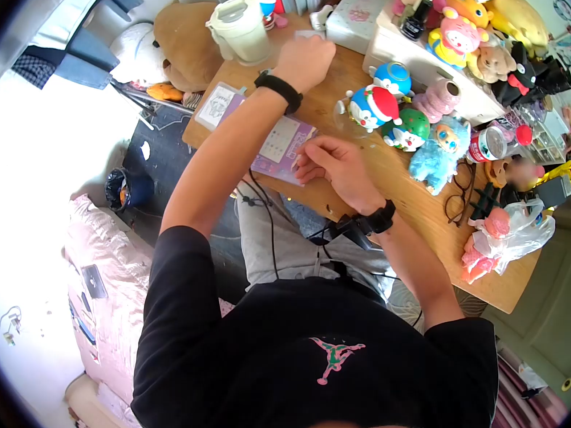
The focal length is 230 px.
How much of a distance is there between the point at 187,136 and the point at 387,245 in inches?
18.20

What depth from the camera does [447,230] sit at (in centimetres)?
37.0

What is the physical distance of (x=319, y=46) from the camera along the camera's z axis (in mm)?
276

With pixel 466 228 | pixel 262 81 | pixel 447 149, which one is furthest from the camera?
pixel 466 228

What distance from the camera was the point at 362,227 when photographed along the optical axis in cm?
35.8

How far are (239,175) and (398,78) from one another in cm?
28.1

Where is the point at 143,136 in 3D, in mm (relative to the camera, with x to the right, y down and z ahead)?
(-956, -503, 1213)

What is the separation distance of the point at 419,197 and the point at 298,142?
25.3 centimetres

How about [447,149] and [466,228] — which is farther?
[466,228]

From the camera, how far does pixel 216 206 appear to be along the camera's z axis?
0.288 meters

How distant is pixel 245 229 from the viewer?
634 mm

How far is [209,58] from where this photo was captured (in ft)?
1.646

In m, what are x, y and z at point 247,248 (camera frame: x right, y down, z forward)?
(-0.108, 0.099, 0.625)

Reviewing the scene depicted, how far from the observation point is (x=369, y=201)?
0.322 meters

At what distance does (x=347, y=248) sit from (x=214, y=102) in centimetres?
48.9

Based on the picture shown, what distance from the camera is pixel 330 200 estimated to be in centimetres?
40.8

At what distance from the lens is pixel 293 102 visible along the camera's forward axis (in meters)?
0.284

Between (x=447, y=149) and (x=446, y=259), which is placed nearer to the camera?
(x=447, y=149)

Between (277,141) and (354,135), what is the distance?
0.472 feet

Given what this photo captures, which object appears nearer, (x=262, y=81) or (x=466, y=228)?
(x=262, y=81)

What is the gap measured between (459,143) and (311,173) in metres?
0.276

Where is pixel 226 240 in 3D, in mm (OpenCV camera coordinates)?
(-347, 156, 1279)

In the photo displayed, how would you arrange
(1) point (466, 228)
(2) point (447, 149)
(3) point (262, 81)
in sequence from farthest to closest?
(1) point (466, 228), (2) point (447, 149), (3) point (262, 81)
